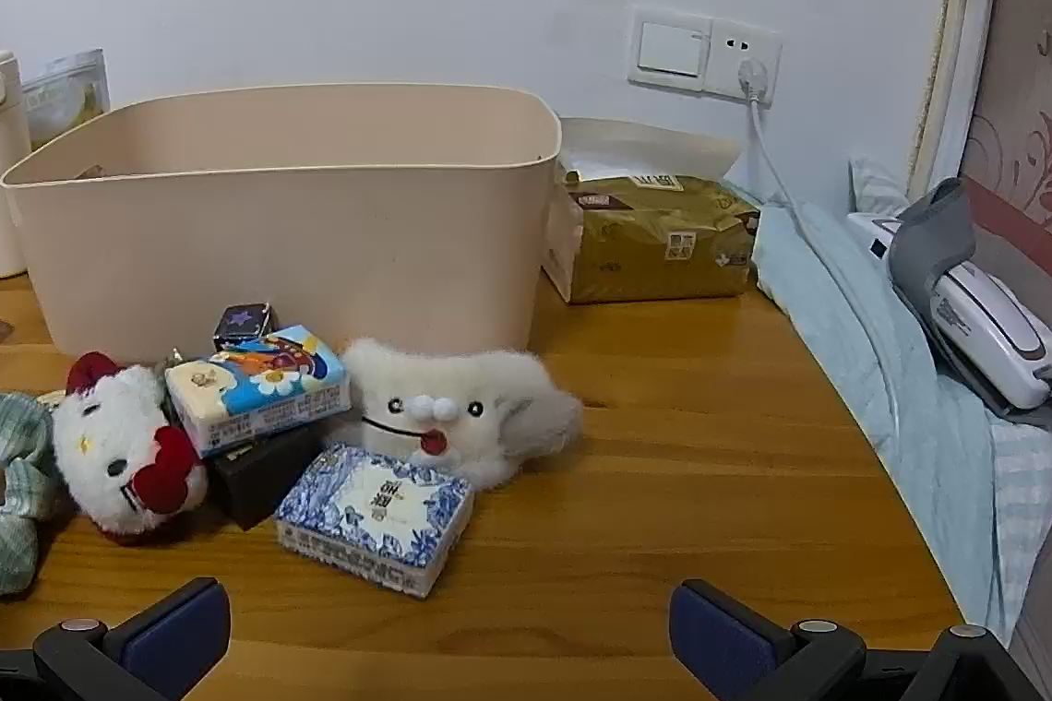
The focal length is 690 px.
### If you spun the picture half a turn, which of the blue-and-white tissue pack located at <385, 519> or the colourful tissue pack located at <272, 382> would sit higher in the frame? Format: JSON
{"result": "the blue-and-white tissue pack"}

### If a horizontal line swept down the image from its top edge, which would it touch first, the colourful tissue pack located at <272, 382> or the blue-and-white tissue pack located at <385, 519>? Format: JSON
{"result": "the colourful tissue pack"}

